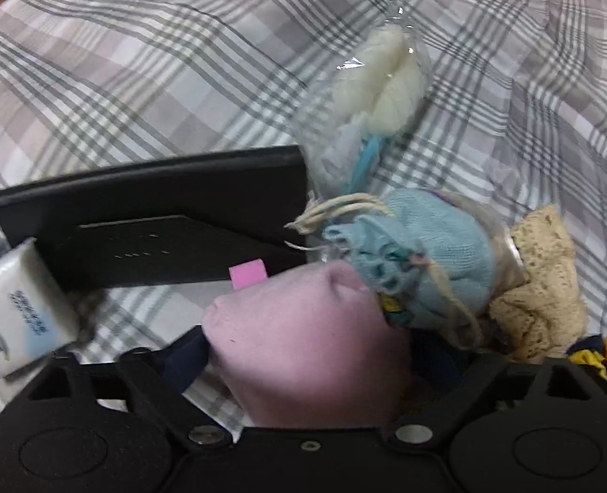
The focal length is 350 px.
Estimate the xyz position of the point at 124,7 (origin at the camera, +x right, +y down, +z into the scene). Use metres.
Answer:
(-0.155, -0.205, 0.222)

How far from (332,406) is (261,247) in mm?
76

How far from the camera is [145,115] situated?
19.6cm

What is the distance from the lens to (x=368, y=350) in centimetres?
11.4

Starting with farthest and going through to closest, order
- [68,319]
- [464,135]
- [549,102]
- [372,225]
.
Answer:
1. [549,102]
2. [464,135]
3. [68,319]
4. [372,225]

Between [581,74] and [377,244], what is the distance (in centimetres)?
35.9

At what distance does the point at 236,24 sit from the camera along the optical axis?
0.707ft

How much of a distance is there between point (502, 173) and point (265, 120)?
0.161m

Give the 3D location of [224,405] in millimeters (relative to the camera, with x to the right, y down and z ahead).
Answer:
(-35, 70, 142)

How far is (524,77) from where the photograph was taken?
0.939 ft

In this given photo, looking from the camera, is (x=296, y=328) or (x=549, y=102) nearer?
(x=296, y=328)

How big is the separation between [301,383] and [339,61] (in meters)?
0.234

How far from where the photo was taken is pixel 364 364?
11.3cm

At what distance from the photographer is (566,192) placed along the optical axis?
21.2 centimetres

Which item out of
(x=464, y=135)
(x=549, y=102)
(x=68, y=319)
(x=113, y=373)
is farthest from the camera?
(x=549, y=102)

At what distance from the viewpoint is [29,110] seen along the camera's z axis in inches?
7.06

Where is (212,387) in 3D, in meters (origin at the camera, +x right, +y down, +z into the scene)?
(-0.041, 0.063, 0.145)

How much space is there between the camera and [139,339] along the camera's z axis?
0.506 ft

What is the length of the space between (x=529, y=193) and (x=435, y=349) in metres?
0.162

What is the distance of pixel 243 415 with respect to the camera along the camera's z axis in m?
0.140

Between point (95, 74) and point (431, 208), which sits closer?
point (431, 208)

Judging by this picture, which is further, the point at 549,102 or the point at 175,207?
the point at 549,102

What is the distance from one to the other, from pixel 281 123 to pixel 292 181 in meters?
0.093
